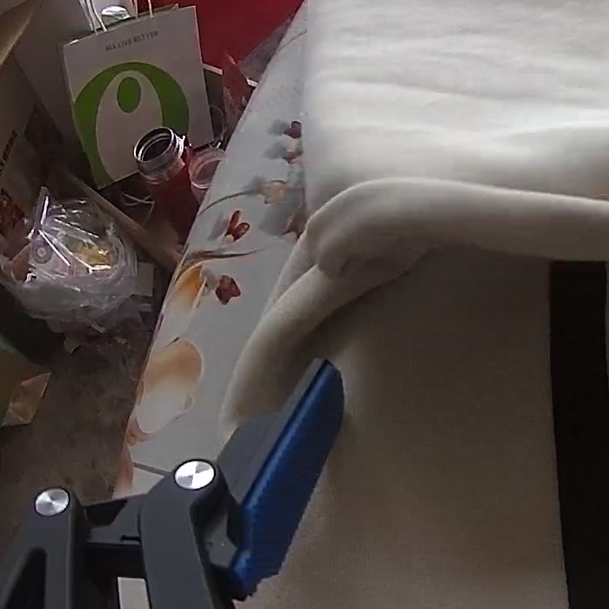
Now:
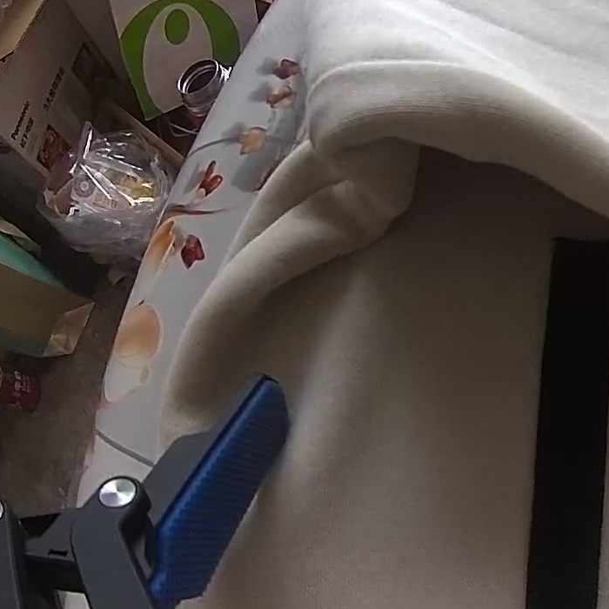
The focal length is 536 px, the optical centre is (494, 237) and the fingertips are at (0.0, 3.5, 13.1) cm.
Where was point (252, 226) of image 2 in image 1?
[295, 265]
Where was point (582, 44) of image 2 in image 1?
[523, 89]
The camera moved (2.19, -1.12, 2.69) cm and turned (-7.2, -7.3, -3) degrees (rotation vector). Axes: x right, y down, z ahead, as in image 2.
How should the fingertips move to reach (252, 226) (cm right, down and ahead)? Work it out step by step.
Same point in image 1: (295, 265)
Lens distortion: significant, but it mostly cancels in the depth
Corrected for the turn = (295, 265) rotated by (7.2, 7.3, 3) degrees = (370, 189)
Disparity in x = 370 − 252 = 118 px
Pixels from centre = 370 − 494 = -124 px
Depth = (focal length × move right − pixels from centre × move ahead) ÷ disparity = (536 × 2.19 − (-124) × 2.69) ÷ 118 = (1173.84 − (-333.56)) ÷ 118 = 1507.4 ÷ 118 = 12.8 cm
Right of the camera ≈ -6.2 cm
Down from the camera ≈ -0.3 cm
Offset = (right, down, depth) − fingertips = (-6.2, -0.3, 12.8) − (0.0, 3.5, 13.1) = (-6.2, -3.8, -0.3) cm
Between the fingers? no
